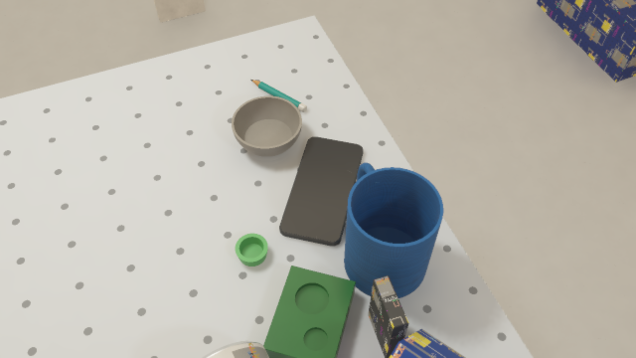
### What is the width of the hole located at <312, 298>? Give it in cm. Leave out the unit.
3

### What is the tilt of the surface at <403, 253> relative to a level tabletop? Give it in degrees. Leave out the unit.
90

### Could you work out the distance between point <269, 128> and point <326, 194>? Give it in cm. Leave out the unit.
12

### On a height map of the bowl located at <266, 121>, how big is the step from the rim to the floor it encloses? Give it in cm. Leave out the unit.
3

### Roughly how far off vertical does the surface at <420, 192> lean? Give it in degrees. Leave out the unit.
0

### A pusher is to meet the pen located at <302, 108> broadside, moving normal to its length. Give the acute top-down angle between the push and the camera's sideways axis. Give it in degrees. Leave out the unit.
53

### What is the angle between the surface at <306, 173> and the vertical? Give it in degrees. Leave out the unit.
90

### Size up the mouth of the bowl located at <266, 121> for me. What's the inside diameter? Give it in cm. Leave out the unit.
8

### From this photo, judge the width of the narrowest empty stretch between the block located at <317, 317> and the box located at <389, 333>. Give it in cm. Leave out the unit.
2

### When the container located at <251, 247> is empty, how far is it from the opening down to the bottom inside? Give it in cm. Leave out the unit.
1

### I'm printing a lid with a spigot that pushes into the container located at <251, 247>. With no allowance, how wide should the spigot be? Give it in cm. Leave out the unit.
3

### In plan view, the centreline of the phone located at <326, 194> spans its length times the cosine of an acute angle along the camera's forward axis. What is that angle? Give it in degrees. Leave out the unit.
14

